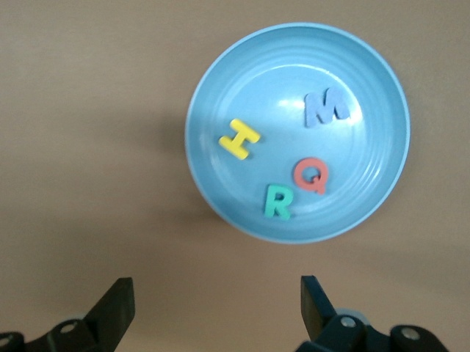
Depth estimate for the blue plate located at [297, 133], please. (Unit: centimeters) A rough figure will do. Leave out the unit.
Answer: 27
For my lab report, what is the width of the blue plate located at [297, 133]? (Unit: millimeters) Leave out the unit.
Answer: 196
